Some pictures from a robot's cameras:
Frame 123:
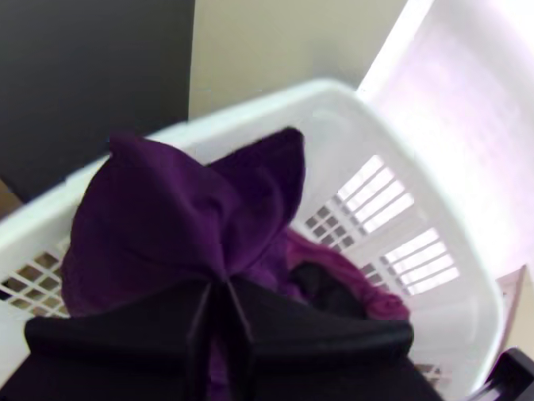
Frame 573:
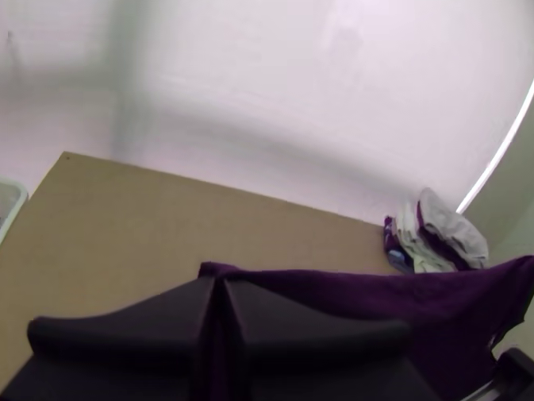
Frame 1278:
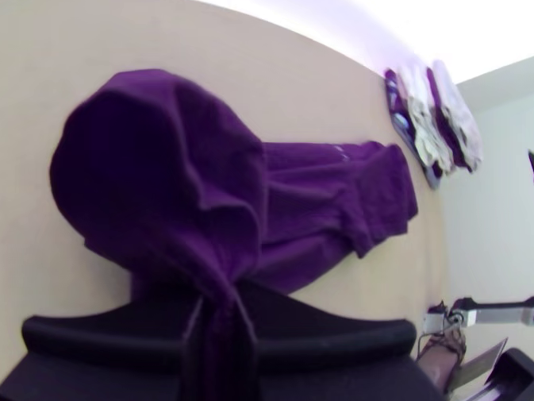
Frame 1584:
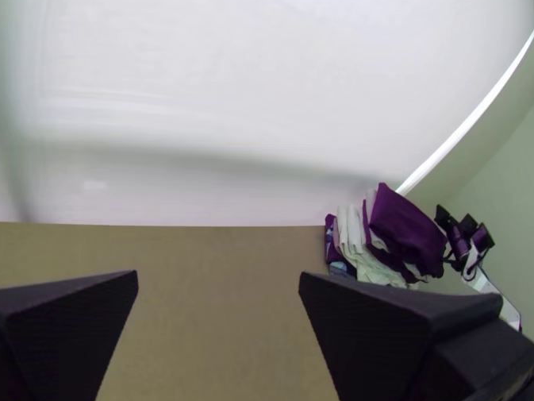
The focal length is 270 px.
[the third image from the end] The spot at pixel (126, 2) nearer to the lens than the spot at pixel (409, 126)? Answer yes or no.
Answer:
Yes.
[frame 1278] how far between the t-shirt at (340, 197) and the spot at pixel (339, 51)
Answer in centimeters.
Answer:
Approx. 38.4 centimetres.
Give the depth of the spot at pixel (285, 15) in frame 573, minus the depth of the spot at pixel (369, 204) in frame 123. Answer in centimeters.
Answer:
11.5 centimetres.
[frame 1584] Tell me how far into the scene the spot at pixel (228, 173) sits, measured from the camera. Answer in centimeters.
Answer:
Approx. 57.9 centimetres.
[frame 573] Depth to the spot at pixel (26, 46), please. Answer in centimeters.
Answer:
Approx. 35.5 centimetres.
